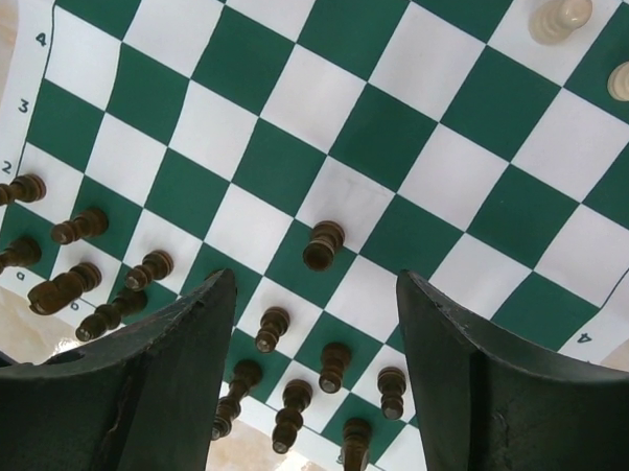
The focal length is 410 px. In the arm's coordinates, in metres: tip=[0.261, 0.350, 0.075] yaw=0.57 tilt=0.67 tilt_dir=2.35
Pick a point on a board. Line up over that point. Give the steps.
Board: at (230, 110)
Spot straight below the gripper: (328, 255)
Gap right in the image: about -0.053 m
Gap up in the image: about 0.062 m
Image right, in the arm's axes = (cos(yaw), sin(yaw)) = (cos(0.57), sin(0.57)) = (0.842, 0.540)
Image up, in the arm's axes = (-sin(yaw), cos(yaw)) = (-0.540, 0.842)
Move = gap right * image right + gap up * image up = -0.053 * (0.842, 0.540) + 0.062 * (-0.540, 0.842) = (-0.078, 0.024) m
Goal = tip + move = (0.261, 0.350) + (-0.078, 0.024) = (0.183, 0.374) m
Length of the move = sqrt((-0.078)^2 + 0.024^2) = 0.082 m
Lined up to begin with (within 0.02 m)? 0.082 >= 0.02, so no
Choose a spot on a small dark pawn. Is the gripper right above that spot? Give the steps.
Small dark pawn: at (91, 222)
Spot straight below the gripper: (328, 255)
Gap right in the image: about -0.130 m
Gap up in the image: about 0.004 m
Image right, in the arm's axes = (cos(yaw), sin(yaw)) = (cos(0.57), sin(0.57)) = (0.842, 0.540)
Image up, in the arm's axes = (-sin(yaw), cos(yaw)) = (-0.540, 0.842)
Move = gap right * image right + gap up * image up = -0.130 * (0.842, 0.540) + 0.004 * (-0.540, 0.842) = (-0.112, -0.067) m
Goal = tip + move = (0.261, 0.350) + (-0.112, -0.067) = (0.149, 0.283) m
Length of the move = sqrt((-0.112)^2 + (-0.067)^2) = 0.131 m
Lined up (within 0.02 m)? 0.131 >= 0.02, so no
